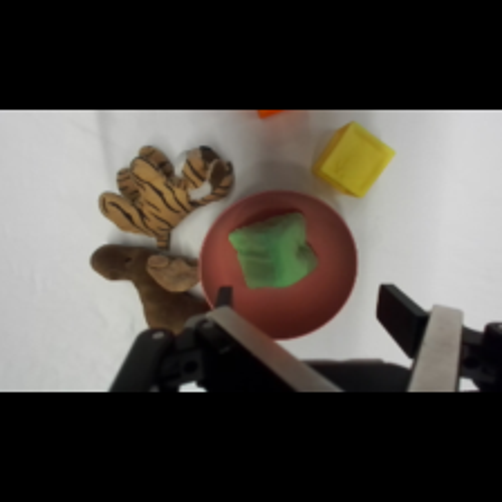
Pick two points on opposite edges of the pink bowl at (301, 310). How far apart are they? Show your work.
Real size ~ 17.2 cm
Opposite edges: (214, 226), (347, 295)
Apparent size = sqrt((347 - 214)**2 + (295 - 226)**2) = 150 px
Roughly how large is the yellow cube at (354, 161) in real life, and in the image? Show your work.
Real size ~ 5.9 cm
Opposite edges: (331, 144), (375, 178)
Apparent size = sqrt((375 - 331)**2 + (178 - 144)**2) = 56 px
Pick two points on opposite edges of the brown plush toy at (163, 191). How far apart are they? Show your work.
Real size ~ 12.2 cm
Opposite edges: (126, 229), (207, 149)
Apparent size = sqrt((207 - 126)**2 + (229 - 149)**2) = 114 px
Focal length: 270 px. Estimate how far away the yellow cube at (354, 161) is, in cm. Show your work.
Distance = focal length * real size / apparent size = 270 * 5.9 / 56 = 28.4 cm
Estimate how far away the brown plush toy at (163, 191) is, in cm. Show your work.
Distance = focal length * real size / apparent size = 270 * 12.2 / 114 = 28.9 cm
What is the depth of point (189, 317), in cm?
32.9
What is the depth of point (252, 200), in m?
0.290
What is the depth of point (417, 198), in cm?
33.8
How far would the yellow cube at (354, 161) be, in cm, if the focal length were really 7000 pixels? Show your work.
Distance = focal length * real size / apparent size = 7000 * 5.9 / 56 = 737.5 cm
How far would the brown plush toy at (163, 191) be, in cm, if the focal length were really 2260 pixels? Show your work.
Distance = focal length * real size / apparent size = 2260 * 12.2 / 114 = 241.9 cm
